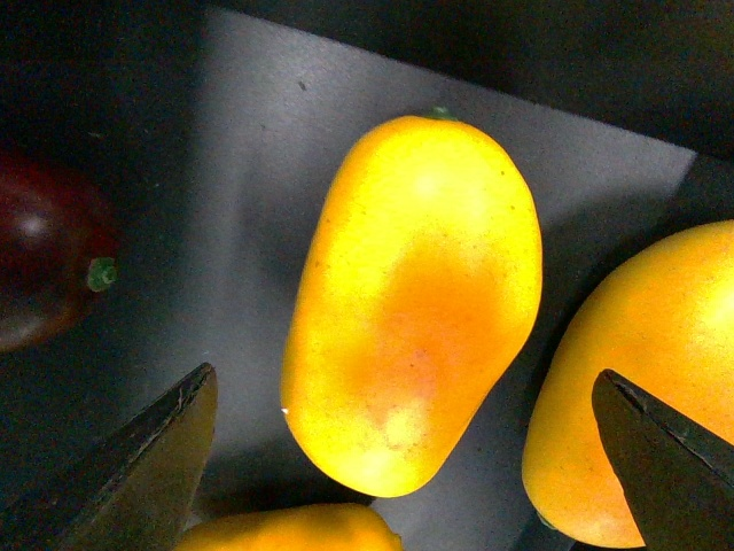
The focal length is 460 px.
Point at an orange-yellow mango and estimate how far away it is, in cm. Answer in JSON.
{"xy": [413, 299], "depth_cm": 10.7}
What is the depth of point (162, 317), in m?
0.167
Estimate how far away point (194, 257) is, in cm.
15.8
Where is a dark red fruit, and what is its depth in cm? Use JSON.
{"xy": [40, 264], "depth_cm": 10.9}
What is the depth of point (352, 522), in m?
0.180
